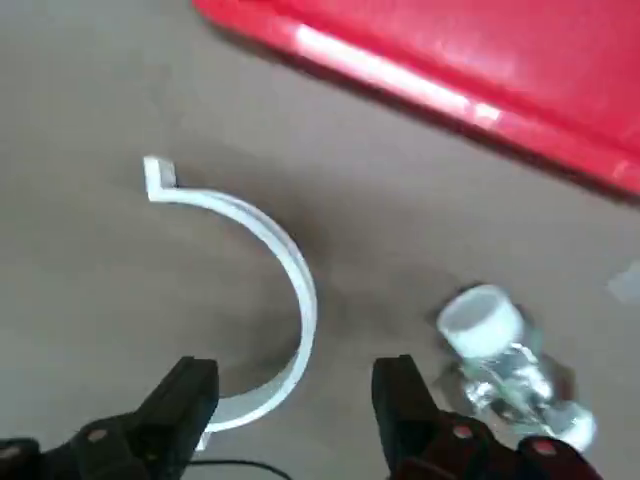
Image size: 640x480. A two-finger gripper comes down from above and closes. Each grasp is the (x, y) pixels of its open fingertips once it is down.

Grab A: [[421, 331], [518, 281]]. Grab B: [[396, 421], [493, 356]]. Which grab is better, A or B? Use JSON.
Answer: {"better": "A", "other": "finger_hits_object"}

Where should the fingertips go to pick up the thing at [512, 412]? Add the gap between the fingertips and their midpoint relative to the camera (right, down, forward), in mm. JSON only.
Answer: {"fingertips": [[447, 399], [550, 339]], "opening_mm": 71, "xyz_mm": [105, 77, 233]}

